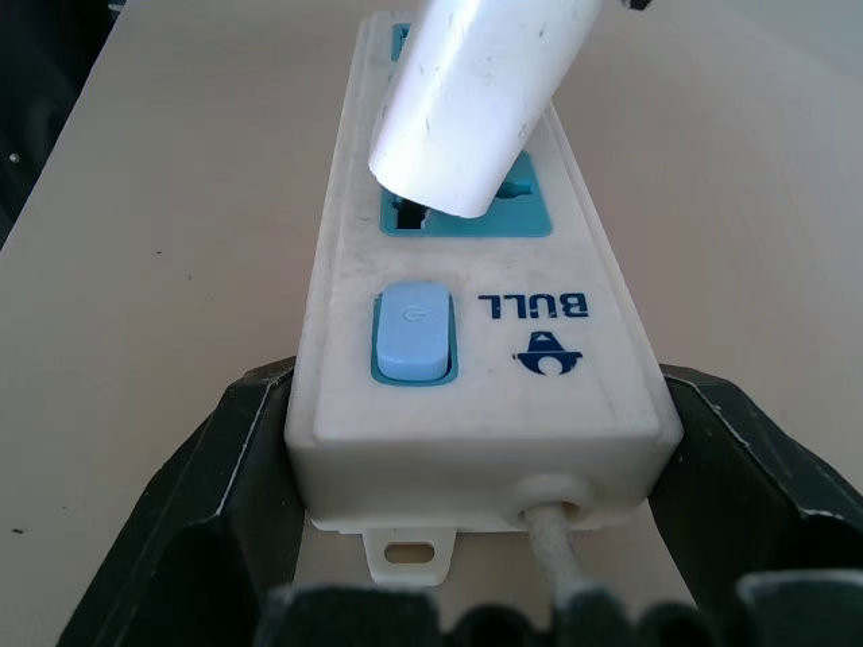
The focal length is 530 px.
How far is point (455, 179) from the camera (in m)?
0.086
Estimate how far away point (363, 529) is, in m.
0.084
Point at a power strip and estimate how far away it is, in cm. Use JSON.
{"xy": [544, 405], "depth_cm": 7.3}
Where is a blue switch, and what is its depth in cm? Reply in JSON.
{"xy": [411, 344], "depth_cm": 7.5}
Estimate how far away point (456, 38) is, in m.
0.073
